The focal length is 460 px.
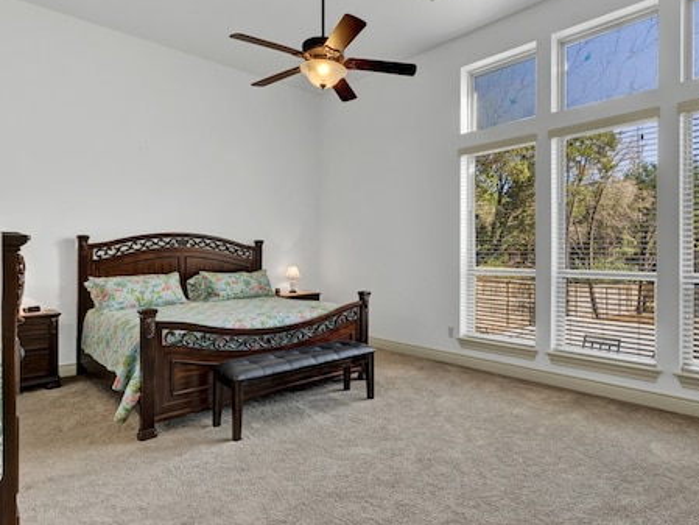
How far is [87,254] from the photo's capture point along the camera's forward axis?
183 inches

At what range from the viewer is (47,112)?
4.48 metres

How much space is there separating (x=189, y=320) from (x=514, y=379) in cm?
283

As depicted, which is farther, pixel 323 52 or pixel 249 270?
pixel 249 270

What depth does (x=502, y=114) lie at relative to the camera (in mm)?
4340

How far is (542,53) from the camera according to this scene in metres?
3.85

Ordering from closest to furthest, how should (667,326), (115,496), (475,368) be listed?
(115,496) → (667,326) → (475,368)

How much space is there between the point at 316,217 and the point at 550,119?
3.46 m

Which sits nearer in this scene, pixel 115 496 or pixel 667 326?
pixel 115 496

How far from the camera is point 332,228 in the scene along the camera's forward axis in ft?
20.5

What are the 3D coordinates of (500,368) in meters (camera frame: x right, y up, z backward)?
(1.44, -1.00, -4.26)

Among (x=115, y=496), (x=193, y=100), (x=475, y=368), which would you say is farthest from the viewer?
(x=193, y=100)

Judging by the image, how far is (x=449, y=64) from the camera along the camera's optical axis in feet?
15.2

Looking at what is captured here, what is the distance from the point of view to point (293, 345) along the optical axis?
12.0 feet

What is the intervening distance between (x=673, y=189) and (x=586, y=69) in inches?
51.4

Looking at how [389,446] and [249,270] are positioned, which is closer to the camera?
[389,446]

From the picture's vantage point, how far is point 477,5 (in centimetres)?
388

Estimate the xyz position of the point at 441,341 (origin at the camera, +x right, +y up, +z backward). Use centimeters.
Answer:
(99, -84, -483)

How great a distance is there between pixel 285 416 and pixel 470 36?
12.8ft

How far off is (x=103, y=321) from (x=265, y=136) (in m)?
2.95

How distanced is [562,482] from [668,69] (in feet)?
9.71

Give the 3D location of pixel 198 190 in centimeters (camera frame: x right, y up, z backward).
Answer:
(-168, 82, -539)

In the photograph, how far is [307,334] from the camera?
147 inches
